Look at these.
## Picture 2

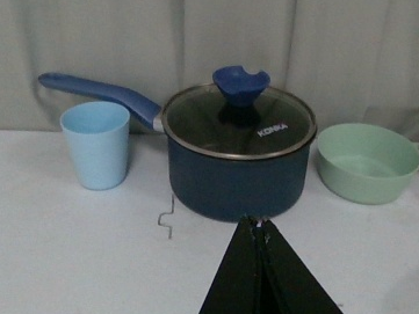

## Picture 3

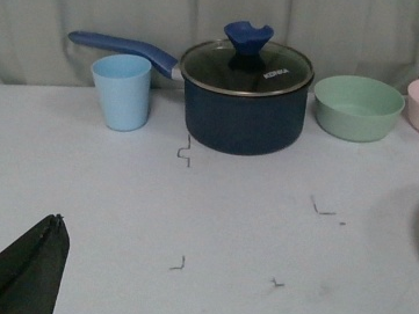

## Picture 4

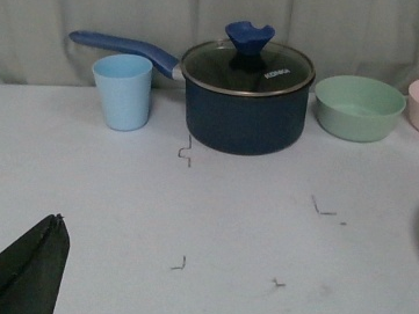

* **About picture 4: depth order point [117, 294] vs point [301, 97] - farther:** point [301, 97]
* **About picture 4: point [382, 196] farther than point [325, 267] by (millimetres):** 85
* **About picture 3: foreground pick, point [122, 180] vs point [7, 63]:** point [122, 180]
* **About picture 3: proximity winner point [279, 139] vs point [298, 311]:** point [298, 311]
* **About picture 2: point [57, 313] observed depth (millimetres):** 406
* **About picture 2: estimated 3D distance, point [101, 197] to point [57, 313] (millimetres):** 157
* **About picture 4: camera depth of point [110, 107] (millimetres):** 593
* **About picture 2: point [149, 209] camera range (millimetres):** 521
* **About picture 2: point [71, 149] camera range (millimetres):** 508
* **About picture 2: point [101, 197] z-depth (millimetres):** 536
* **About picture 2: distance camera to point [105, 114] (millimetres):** 543
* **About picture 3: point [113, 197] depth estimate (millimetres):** 514
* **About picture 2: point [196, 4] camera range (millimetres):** 504
